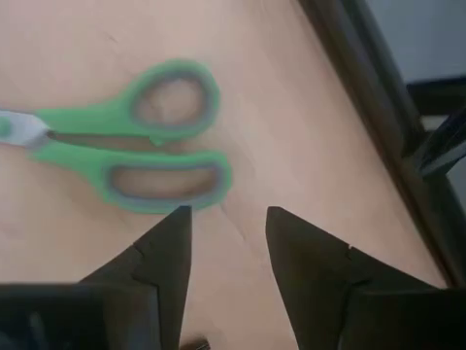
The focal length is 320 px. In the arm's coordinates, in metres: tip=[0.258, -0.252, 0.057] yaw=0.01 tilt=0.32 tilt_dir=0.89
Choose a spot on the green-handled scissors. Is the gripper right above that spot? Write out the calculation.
Green-handled scissors: at (105, 118)
Where the gripper would land: (187, 191)
Offset right in the image ≈ -0.044 m
Offset up in the image ≈ 0.040 m
Image right, in the arm's axes = (cos(yaw), sin(yaw)) = (cos(0.01), sin(0.01)) = (1.000, 0.010)
Image up, in the arm's axes = (-sin(yaw), cos(yaw)) = (-0.010, 1.000)
Move = offset right × image right + offset up × image up = -0.044 × (1.000, 0.010) + 0.040 × (-0.010, 1.000) = (-0.044, 0.040) m
Goal = tip + move = (0.258, -0.252) + (-0.044, 0.040) = (0.214, -0.212) m
Length of the move = √((-0.044)² + 0.040²) = 0.059 m
Lined up (within 0.02 m)? 0.059 ≥ 0.02, so no
